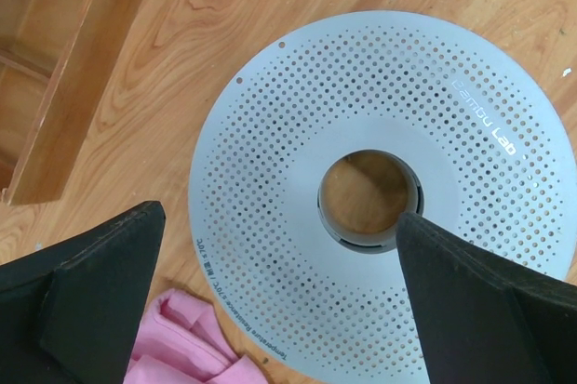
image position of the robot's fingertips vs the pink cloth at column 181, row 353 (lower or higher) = higher
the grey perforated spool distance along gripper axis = 9 cm
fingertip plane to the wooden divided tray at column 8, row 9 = 20 cm
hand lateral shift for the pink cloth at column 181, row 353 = left 7 cm
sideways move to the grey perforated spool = right 5 cm
